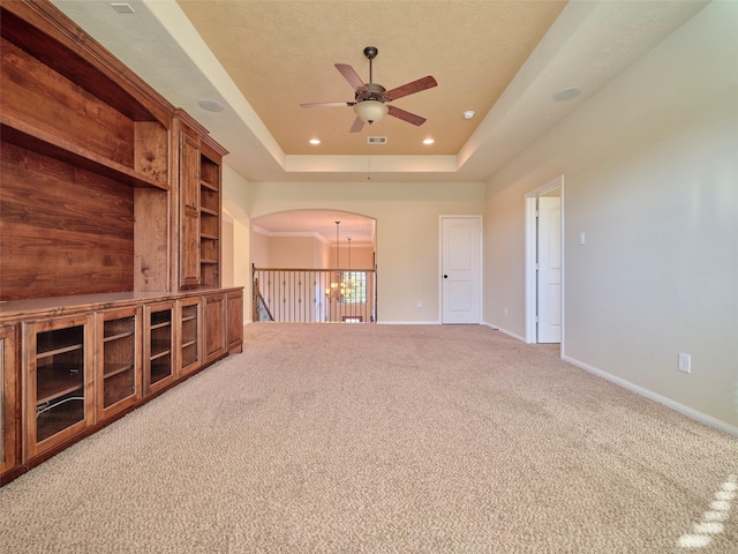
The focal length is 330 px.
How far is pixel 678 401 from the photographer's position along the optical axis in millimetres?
2320

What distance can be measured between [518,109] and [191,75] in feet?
10.5

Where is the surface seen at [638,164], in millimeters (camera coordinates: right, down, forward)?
(2219, -926, 2693)

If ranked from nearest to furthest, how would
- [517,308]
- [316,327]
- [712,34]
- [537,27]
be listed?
[712,34] → [537,27] → [517,308] → [316,327]

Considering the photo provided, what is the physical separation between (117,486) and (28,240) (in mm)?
1677

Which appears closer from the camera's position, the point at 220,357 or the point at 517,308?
the point at 220,357

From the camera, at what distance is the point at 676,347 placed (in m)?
2.36

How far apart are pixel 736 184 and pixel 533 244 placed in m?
2.63

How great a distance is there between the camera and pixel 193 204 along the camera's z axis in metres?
3.22

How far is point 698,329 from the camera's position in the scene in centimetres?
220

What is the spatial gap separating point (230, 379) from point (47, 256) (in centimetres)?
159

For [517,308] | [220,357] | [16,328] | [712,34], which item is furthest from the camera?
[517,308]

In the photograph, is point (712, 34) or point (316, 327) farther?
point (316, 327)

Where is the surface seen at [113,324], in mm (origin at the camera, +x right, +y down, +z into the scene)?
(-1647, 309, 2107)

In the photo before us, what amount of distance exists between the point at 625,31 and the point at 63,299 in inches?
165

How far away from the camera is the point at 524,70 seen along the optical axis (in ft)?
10.3

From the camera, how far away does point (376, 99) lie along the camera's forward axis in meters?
2.93

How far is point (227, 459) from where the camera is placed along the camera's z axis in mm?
1657

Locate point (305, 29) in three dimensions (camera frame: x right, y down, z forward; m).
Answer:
(-0.53, -2.05, 2.71)

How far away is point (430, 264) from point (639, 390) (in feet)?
13.2

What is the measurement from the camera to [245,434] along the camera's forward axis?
193cm

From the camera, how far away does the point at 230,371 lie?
3.22 metres

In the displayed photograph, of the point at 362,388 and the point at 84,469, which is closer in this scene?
the point at 84,469
